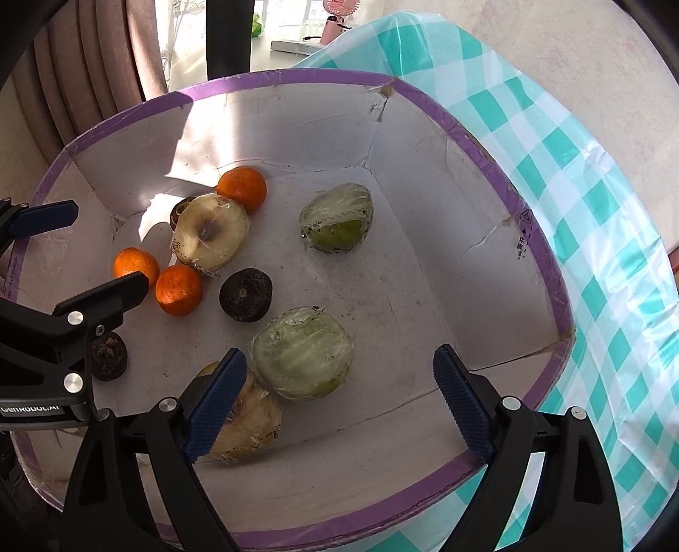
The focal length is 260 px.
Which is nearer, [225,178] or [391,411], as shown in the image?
[391,411]

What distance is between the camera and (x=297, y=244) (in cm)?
22.7

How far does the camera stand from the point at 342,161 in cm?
26.6

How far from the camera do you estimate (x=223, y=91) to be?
6.01 inches

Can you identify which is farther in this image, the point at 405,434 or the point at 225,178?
the point at 225,178

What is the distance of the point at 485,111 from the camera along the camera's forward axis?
0.263 metres

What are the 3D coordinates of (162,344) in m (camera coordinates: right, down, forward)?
(-0.144, 0.050, 0.171)

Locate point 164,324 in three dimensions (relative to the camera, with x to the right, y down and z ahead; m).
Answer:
(-0.146, 0.034, 0.178)

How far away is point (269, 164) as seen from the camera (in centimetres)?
23.9

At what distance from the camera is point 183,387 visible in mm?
162

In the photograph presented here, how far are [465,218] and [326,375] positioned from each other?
0.151 meters

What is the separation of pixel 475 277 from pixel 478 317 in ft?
0.102

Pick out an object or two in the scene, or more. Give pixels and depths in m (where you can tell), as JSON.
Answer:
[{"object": "teal checked tablecloth", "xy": [616, 255]}, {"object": "wrapped green fruit", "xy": [302, 351], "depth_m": 0.157}, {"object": "wrapped yellowish fruit", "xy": [251, 421], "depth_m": 0.136}]

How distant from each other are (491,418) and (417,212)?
0.199 m

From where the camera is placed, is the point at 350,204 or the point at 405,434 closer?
the point at 405,434

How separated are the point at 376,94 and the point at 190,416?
261 mm

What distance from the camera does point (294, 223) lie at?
236mm

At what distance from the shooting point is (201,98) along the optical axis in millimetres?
148
